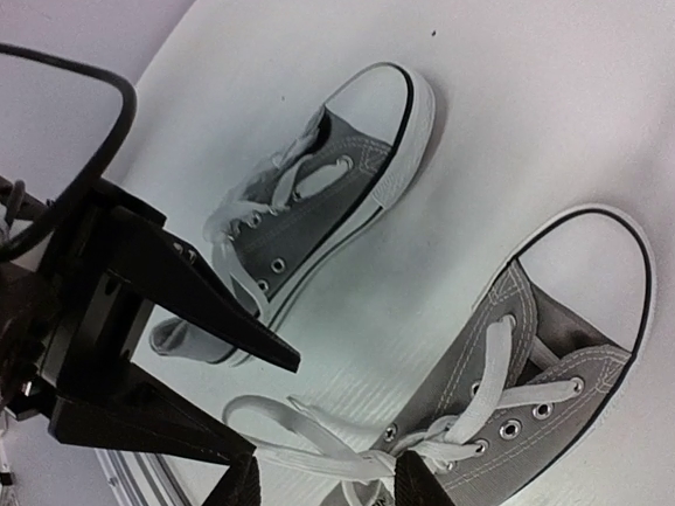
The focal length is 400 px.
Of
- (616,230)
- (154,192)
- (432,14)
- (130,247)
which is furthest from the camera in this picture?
(154,192)

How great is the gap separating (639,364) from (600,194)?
95 millimetres

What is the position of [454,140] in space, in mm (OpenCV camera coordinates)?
(77, -73, 249)

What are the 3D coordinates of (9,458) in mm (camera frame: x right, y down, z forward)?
(-649, 403, 540)

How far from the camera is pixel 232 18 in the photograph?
436 millimetres

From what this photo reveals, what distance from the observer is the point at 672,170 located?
0.173m

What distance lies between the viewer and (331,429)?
24.6 cm

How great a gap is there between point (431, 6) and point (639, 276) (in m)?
0.260

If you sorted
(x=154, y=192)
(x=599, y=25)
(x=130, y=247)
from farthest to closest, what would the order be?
(x=154, y=192)
(x=599, y=25)
(x=130, y=247)

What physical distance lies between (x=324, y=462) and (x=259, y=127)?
0.942 feet

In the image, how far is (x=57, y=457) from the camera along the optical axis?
16.61 inches

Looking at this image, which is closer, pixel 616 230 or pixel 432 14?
pixel 616 230

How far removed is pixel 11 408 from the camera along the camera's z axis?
0.111 metres

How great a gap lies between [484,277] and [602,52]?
17.5 centimetres

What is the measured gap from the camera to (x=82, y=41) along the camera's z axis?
1.491 feet

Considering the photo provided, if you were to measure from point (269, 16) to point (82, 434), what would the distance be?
43.0cm

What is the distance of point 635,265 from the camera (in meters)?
0.146

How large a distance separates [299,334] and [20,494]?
725 millimetres

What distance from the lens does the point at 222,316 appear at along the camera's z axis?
0.137m

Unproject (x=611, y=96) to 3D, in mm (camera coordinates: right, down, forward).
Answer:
(171, -98, 199)

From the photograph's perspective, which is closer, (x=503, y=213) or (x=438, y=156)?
(x=503, y=213)

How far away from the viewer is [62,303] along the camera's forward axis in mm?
123

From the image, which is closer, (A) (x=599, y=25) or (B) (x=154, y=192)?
(A) (x=599, y=25)
